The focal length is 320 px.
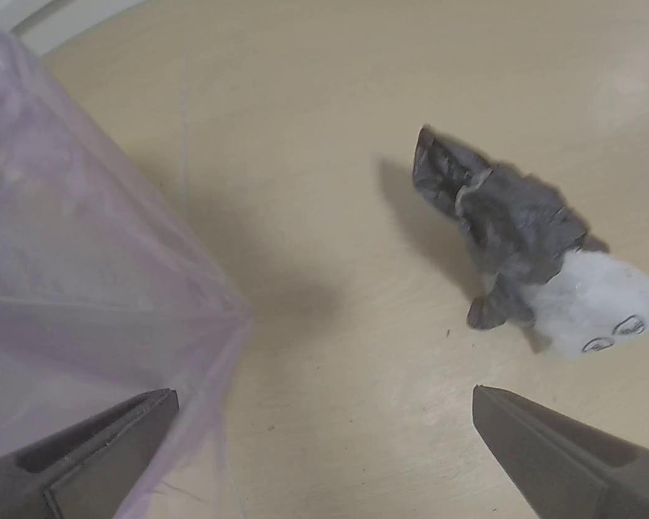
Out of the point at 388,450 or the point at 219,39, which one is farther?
the point at 219,39

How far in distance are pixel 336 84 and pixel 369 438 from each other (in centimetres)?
33.2

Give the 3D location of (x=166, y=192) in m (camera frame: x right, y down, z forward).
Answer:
(-0.163, -0.068, 0.304)

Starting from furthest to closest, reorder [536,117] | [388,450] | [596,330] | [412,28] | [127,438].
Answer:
1. [412,28]
2. [536,117]
3. [388,450]
4. [596,330]
5. [127,438]

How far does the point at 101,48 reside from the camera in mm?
381

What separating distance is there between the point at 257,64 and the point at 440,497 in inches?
18.17

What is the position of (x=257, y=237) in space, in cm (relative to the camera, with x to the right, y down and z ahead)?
(-5.9, -1.9, 28.1)

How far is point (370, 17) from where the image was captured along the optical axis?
0.327 m

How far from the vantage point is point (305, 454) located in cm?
23.7

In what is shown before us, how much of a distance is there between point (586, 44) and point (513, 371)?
41.3 cm

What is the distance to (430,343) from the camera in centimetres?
24.5

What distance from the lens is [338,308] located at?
0.852 feet

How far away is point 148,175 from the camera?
12.29 inches

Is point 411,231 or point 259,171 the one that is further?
point 259,171

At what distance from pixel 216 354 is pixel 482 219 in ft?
0.746

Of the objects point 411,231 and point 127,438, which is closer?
point 127,438

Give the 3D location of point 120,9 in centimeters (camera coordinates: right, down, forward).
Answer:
(-35.2, -42.4, 39.4)

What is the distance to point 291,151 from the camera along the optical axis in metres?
0.295

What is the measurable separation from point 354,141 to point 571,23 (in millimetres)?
372

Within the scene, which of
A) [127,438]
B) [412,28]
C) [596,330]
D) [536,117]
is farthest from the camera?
[412,28]

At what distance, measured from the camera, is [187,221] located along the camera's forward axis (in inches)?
11.53

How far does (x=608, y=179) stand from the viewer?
0.253 meters

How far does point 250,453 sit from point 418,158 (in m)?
0.261
